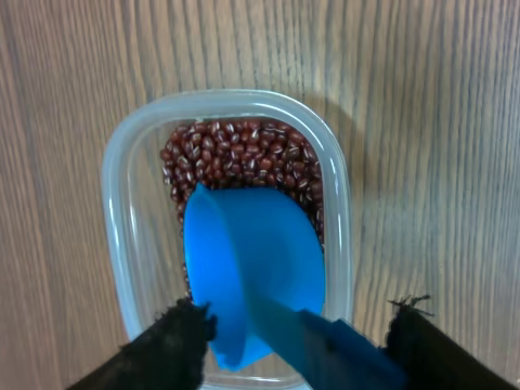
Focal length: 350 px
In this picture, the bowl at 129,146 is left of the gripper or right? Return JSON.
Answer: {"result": "left"}
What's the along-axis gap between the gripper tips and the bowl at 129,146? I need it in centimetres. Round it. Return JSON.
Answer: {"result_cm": 9}
